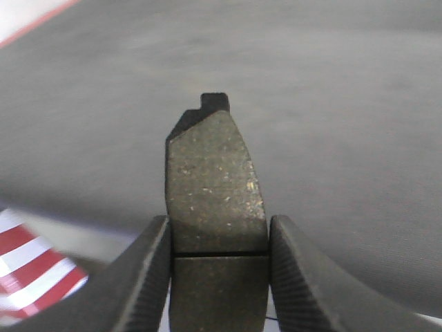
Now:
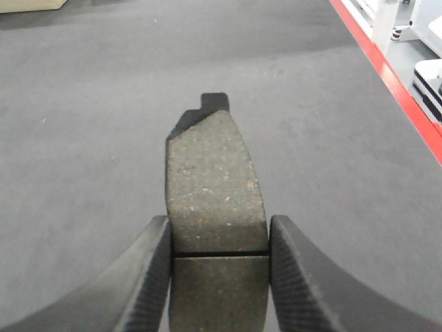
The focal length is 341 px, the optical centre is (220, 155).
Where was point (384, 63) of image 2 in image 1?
out of view
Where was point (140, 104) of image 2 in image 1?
[323, 51]
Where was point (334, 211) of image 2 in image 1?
out of view
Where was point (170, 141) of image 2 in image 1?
moved
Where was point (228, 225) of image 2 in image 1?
moved
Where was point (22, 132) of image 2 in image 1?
[227, 58]
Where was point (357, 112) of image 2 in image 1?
out of view
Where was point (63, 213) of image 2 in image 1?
[268, 114]
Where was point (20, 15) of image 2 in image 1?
out of view
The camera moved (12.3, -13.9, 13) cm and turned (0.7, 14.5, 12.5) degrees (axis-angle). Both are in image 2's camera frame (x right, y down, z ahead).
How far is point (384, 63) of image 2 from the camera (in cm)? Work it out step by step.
In image 1: out of view, so can't triangulate
Estimated depth ≈ 65.2 cm
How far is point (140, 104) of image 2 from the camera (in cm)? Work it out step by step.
In image 1: (323, 51)
Lens distortion: small
With the camera's turn undone = (323, 51) rotated by (-0.7, -14.5, -12.5) degrees = (211, 49)
Disparity in x = 211 - 140 = 71 px
Pixels from centre = 211 - 220 = -9 px
Depth = (focal length × move right - pixels from centre × move ahead) / disparity = (341 × 12.3 - (-9) × 13) / 71 = (4194.3 - (-117)) / 71 = 4311.3 / 71 = 60.7 cm
